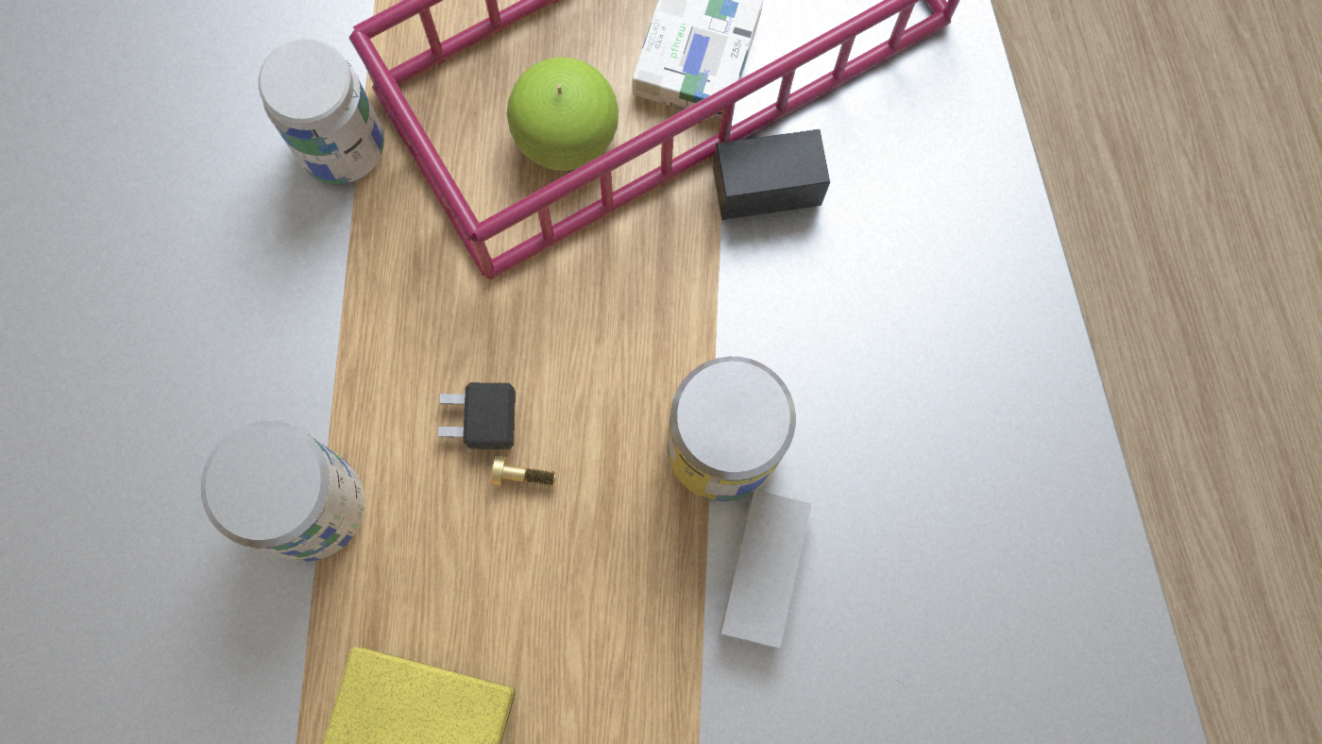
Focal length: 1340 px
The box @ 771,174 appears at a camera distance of 88.4 cm.
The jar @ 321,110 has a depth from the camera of 82.4 cm.
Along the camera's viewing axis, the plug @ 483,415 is 87.2 cm out.
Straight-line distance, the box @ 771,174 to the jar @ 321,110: 28.9 cm.
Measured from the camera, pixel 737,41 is 92.5 cm away.
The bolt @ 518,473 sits 87.1 cm from the camera.
